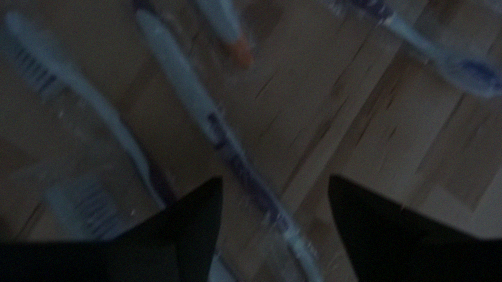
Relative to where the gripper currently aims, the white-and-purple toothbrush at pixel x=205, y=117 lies 33 mm left and 26 mm up.
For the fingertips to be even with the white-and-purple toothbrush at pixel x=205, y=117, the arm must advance 14 mm.
